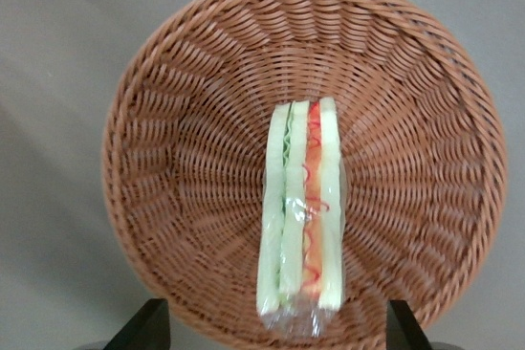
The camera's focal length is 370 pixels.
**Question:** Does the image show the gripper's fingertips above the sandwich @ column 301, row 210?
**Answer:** No.

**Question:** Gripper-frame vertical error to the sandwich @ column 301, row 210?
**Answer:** Move 26 mm up.

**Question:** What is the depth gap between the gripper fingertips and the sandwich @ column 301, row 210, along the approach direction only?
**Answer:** Close to 71 mm.

